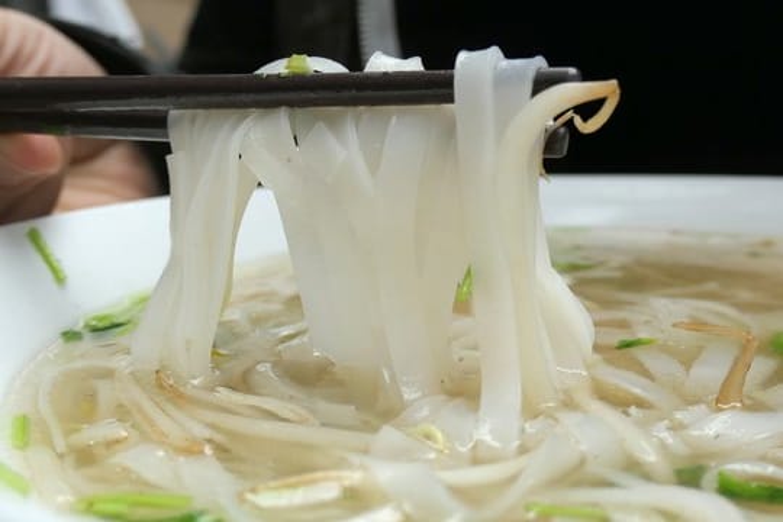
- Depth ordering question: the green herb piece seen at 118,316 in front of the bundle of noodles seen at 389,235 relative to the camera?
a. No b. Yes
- a.
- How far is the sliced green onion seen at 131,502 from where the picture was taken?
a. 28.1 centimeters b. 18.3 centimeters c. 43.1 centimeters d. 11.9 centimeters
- a.
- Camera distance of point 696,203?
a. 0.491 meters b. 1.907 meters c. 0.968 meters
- a.
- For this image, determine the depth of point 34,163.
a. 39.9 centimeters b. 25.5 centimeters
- a.
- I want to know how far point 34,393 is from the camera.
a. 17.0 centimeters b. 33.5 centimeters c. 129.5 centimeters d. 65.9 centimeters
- b.
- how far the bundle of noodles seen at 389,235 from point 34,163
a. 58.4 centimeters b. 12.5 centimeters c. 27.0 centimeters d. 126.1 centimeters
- b.
